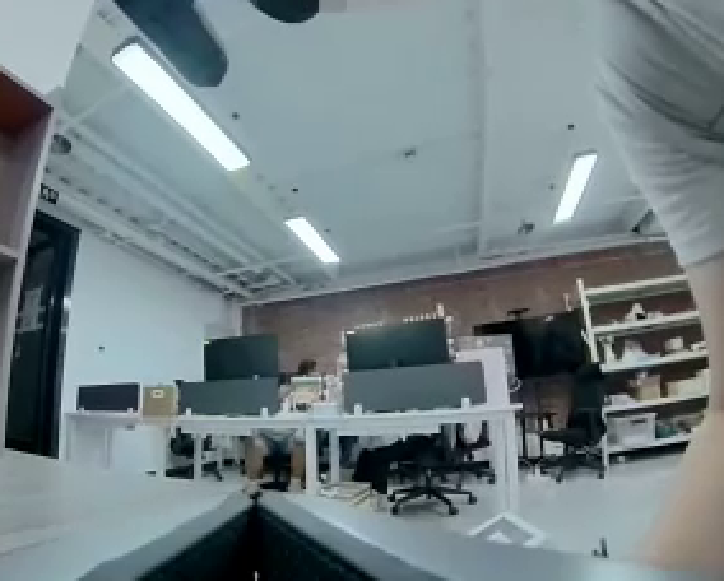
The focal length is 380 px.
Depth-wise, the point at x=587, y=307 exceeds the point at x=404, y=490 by 1.5 meters.
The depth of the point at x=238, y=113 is 2.6 meters.
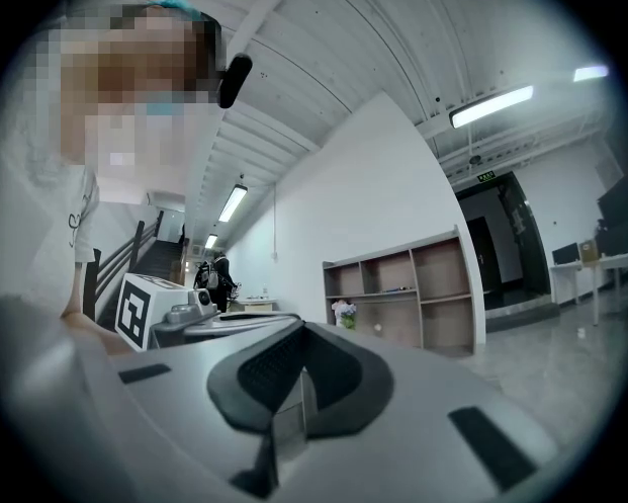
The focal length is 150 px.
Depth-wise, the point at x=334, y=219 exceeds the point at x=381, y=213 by 0.3 meters.
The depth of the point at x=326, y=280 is 1.1 meters.
